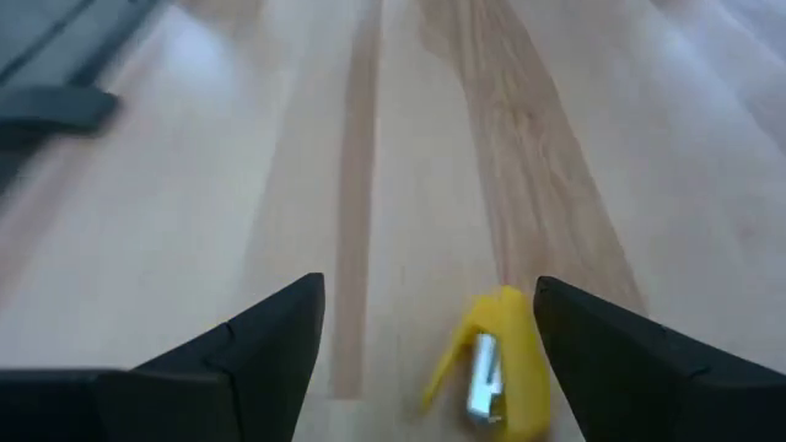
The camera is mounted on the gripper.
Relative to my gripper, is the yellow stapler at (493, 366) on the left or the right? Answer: right
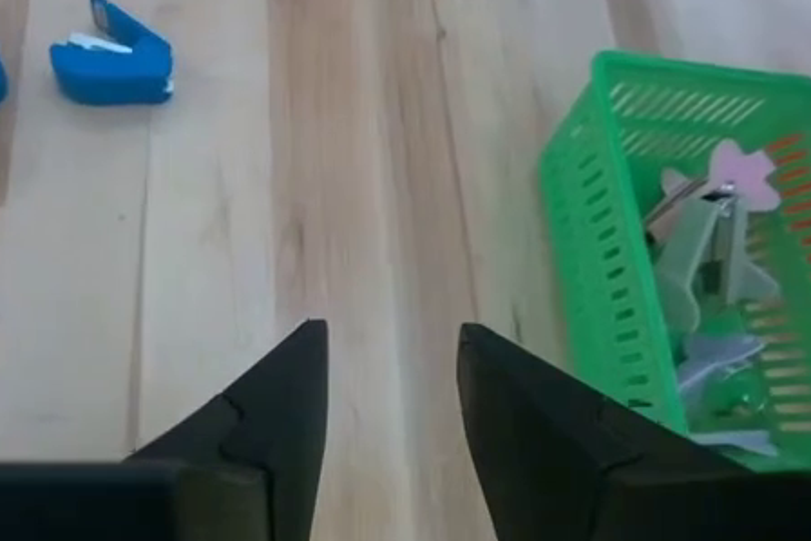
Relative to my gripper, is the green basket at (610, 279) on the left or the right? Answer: right
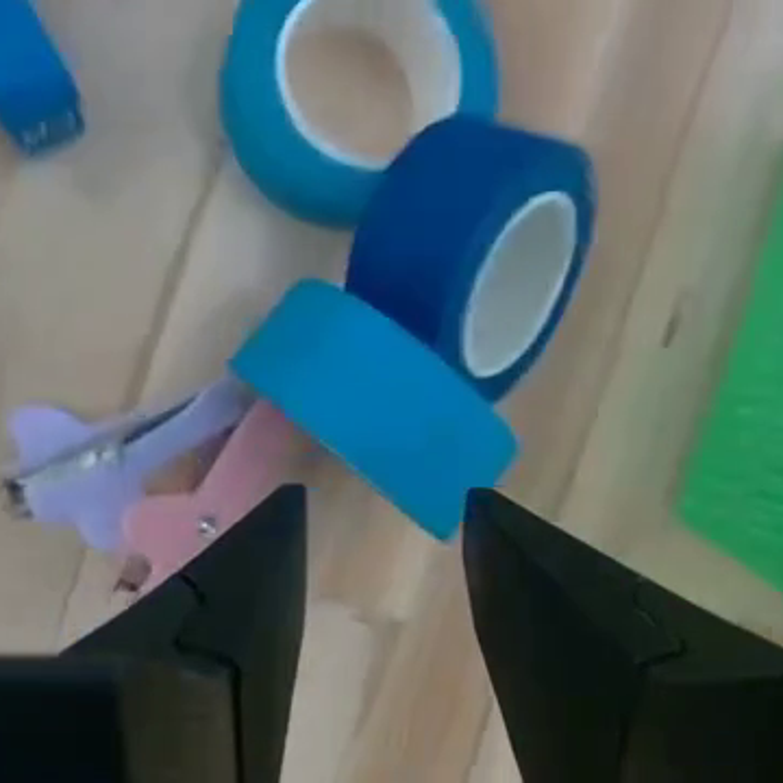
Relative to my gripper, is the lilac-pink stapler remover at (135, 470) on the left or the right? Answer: left
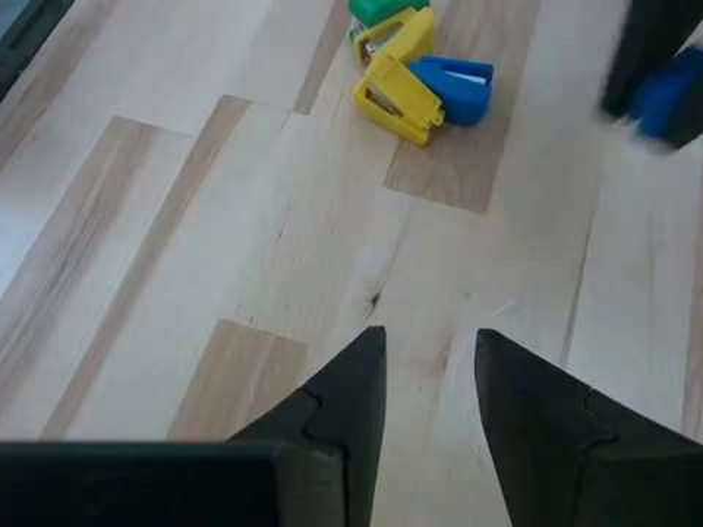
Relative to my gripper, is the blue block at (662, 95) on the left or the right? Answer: right
